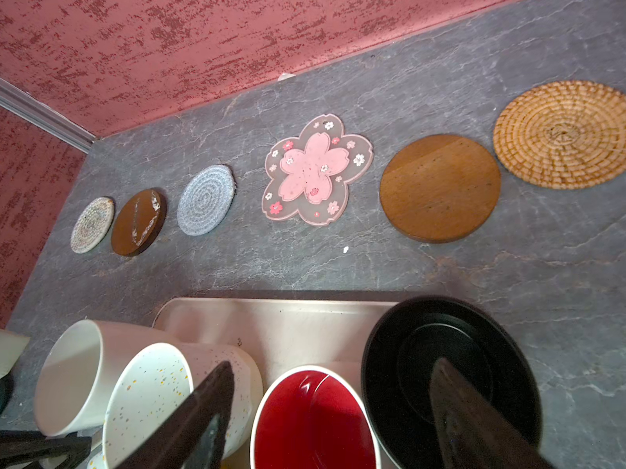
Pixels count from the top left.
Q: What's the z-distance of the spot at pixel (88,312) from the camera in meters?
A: 0.435
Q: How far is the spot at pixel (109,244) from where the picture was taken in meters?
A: 0.477
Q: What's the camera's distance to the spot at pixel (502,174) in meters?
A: 0.238
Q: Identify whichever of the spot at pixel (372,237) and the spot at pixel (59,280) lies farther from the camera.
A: spot at pixel (59,280)
